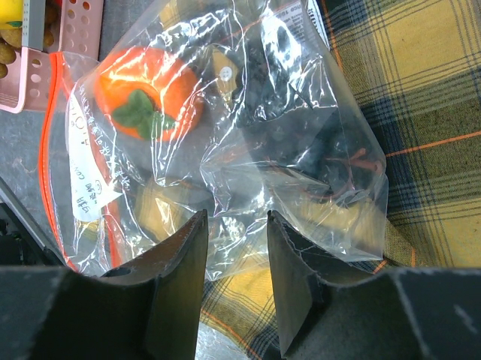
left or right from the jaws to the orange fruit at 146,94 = Left
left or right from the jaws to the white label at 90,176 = Left
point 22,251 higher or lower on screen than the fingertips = Lower
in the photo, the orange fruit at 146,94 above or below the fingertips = Above
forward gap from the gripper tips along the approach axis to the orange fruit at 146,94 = 10.1 cm
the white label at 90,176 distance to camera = 20.9 cm
